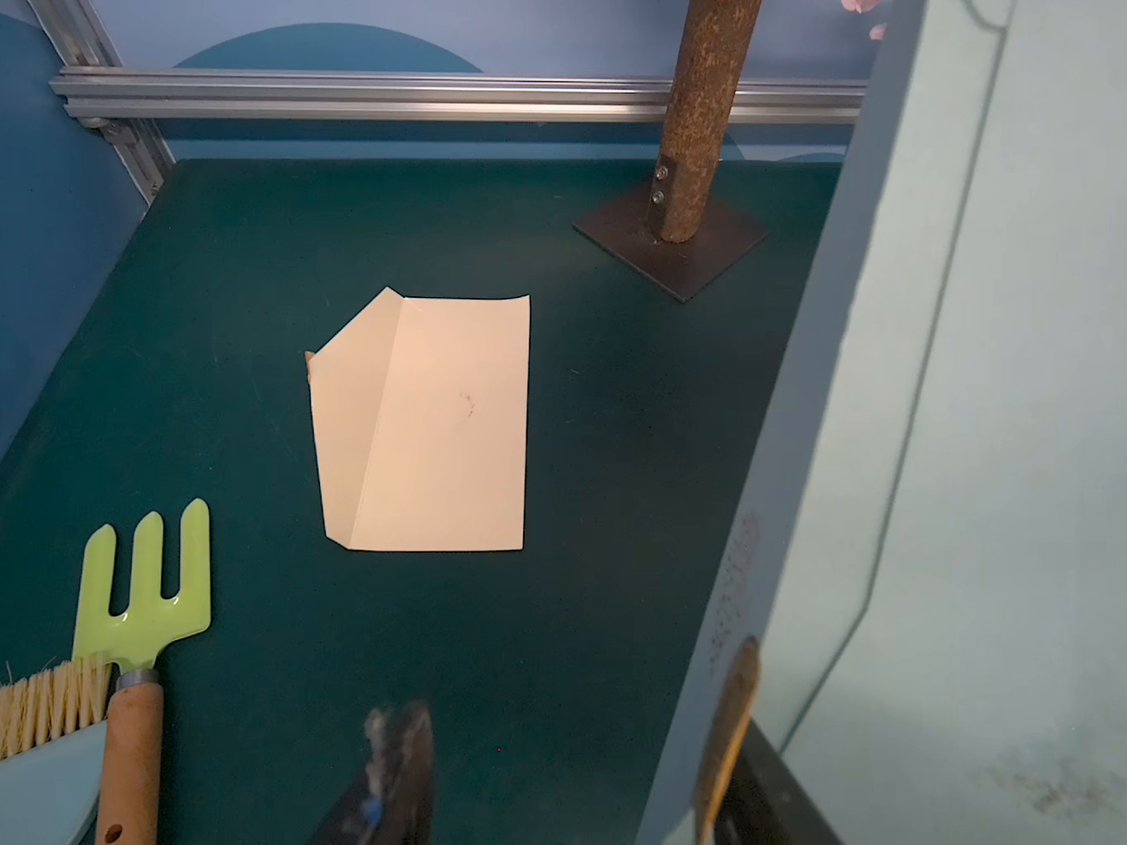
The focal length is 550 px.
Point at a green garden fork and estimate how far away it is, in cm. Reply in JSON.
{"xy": [128, 637], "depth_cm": 31.0}
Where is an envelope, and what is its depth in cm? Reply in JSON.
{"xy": [419, 377], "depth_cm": 42.1}
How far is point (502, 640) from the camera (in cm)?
31.9
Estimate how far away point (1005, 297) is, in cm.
11.0
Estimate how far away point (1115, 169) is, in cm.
10.7
